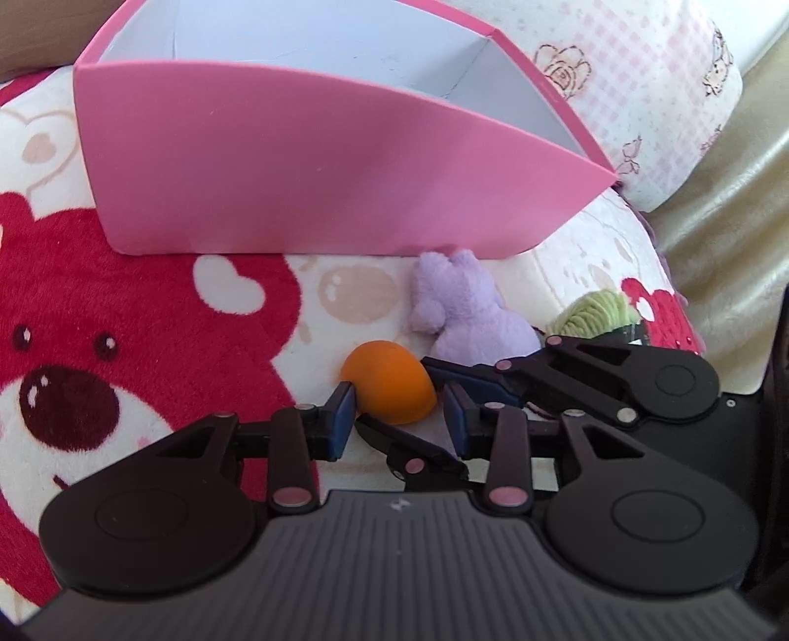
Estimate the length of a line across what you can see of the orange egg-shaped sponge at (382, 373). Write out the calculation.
Actual size ≈ 4.1 cm
Opposite edges: (364, 343), (411, 422)
Size in pixels = √((411 − 364)² + (422 − 343)²) = 92 px
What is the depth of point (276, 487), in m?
0.064
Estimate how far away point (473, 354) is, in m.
0.180
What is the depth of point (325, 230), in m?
0.183
